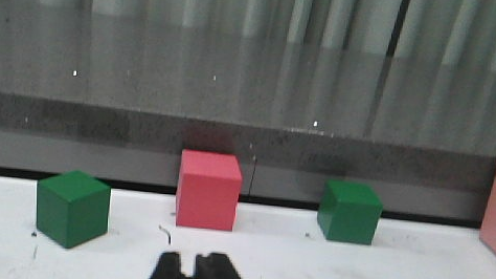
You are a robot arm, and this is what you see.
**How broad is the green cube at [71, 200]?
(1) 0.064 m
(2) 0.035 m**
1

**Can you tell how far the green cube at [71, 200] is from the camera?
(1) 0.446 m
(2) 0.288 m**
1

